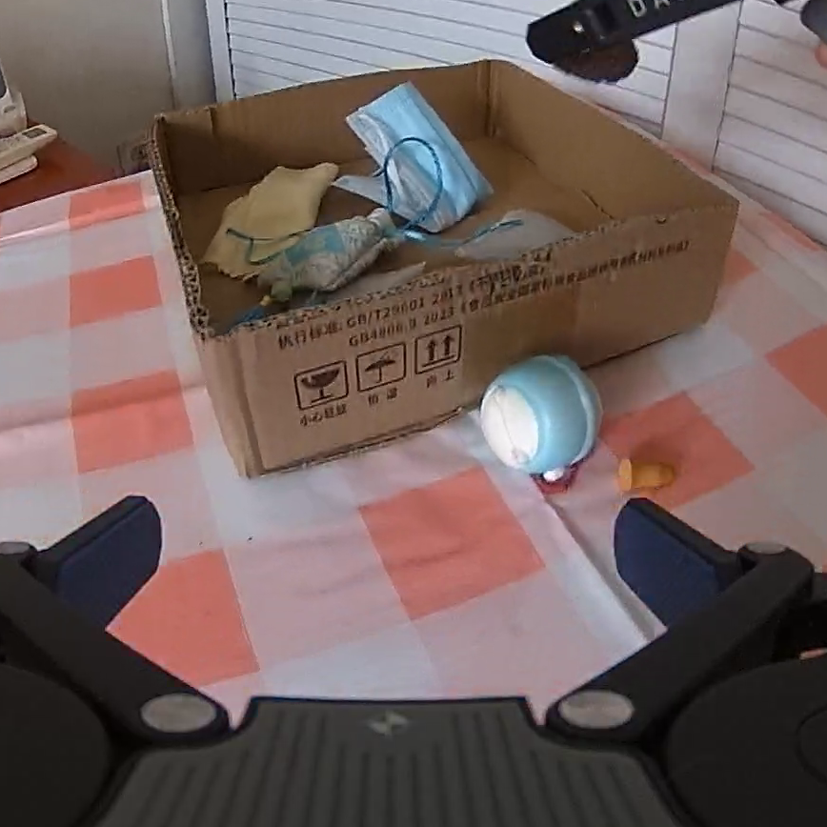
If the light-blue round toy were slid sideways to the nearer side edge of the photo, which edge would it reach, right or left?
Right

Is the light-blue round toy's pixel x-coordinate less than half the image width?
No

